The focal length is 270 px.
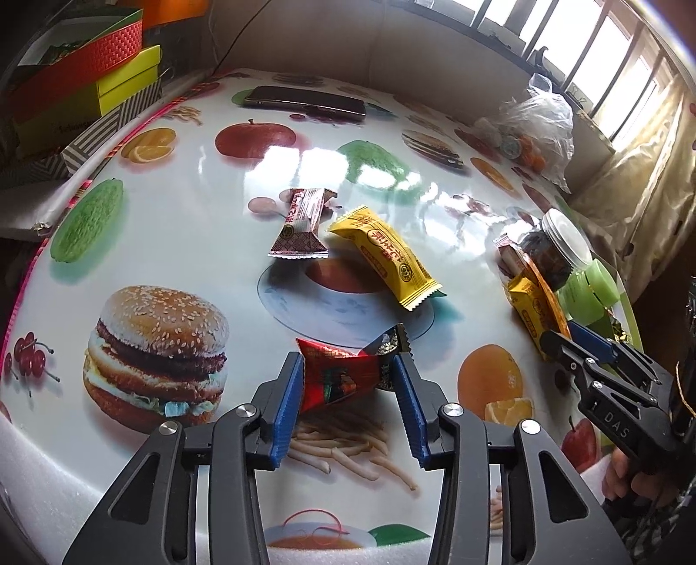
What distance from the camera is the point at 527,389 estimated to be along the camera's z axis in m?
0.16

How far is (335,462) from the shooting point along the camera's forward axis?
0.11m

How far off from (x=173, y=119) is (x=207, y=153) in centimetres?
11.5

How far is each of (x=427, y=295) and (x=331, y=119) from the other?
255mm

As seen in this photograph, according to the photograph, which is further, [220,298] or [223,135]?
[223,135]

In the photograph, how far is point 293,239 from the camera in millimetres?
156

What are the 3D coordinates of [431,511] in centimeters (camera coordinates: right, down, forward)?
(4.7, 12.1, 10.6)

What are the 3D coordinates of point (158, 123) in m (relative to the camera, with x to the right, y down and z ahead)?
(-0.225, -0.203, 0.213)

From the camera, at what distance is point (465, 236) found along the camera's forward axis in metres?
0.22

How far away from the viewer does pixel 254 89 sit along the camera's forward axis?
0.936 ft

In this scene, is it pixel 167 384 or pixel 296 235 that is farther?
pixel 296 235

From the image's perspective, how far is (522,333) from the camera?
0.18 meters

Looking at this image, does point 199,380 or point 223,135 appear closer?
point 199,380

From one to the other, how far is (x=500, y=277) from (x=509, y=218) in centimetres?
11.4

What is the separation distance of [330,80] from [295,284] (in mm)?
452

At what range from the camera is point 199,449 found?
0.06m

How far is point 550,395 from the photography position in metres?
0.16

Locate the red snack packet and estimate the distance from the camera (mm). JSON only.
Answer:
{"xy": [339, 378], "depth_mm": 118}
